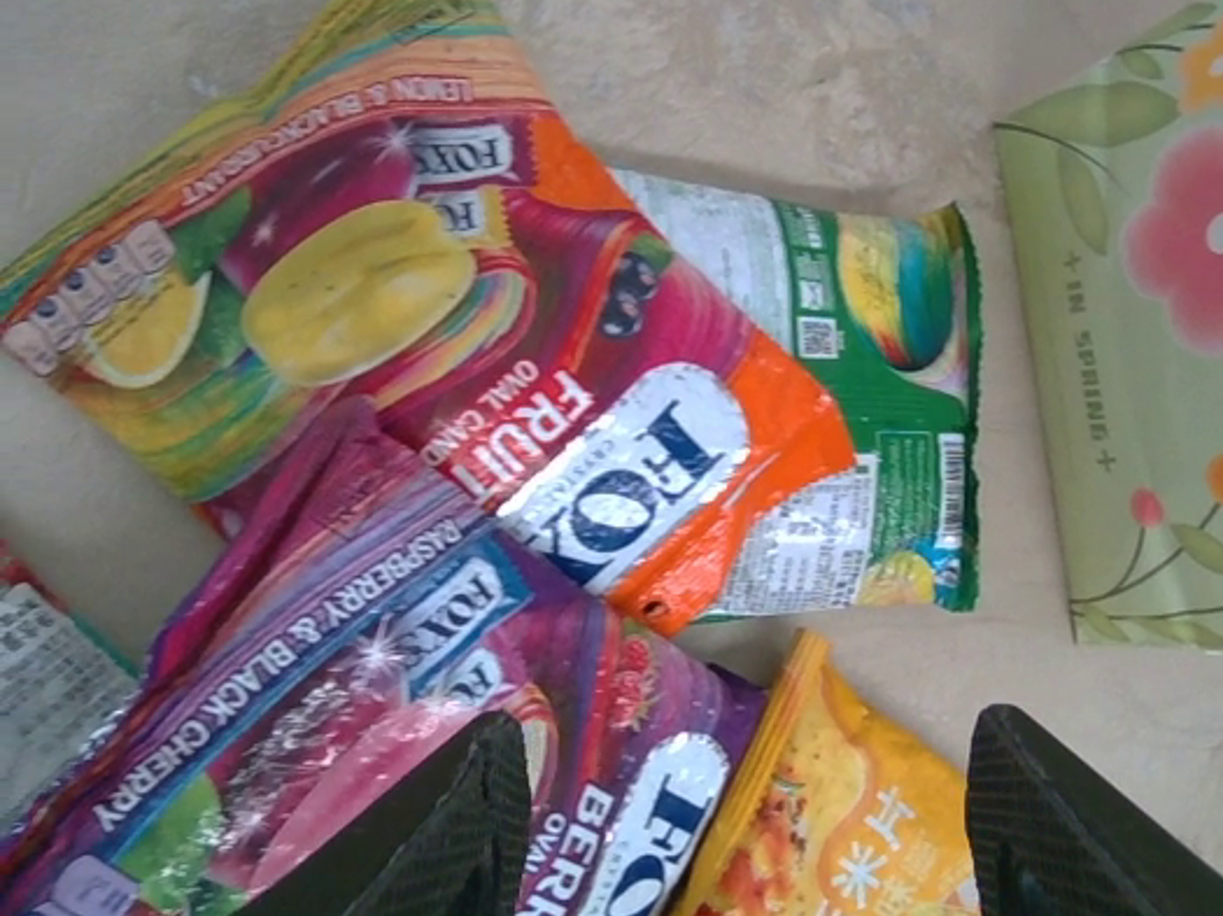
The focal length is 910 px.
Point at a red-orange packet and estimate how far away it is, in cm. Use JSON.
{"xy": [385, 224], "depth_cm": 19.5}
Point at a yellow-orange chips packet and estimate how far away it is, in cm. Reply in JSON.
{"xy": [830, 893], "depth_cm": 25.7}
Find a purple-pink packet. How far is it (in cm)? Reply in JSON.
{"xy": [369, 614], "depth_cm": 16.9}
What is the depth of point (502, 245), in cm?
21.3
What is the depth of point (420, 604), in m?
0.176
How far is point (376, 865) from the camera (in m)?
0.064
